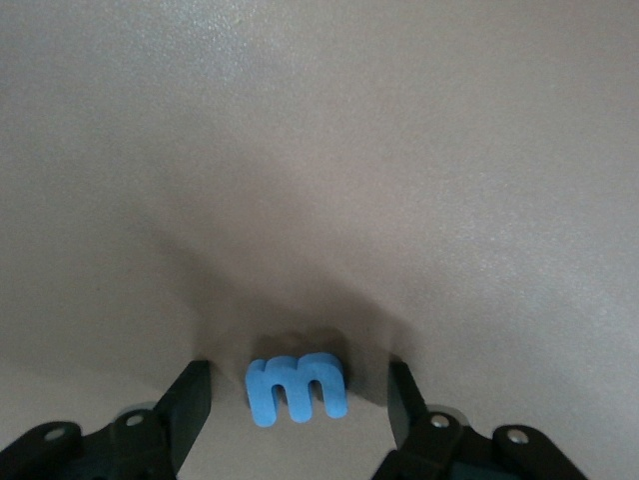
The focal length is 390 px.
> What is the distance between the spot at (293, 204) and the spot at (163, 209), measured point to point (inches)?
2 inches
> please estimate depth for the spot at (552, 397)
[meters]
0.15 meters
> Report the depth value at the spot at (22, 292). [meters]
0.14 meters
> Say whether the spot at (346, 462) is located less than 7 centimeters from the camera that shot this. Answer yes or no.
No
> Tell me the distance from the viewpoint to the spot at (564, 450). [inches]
6 inches
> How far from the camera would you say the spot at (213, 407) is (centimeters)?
15 centimeters
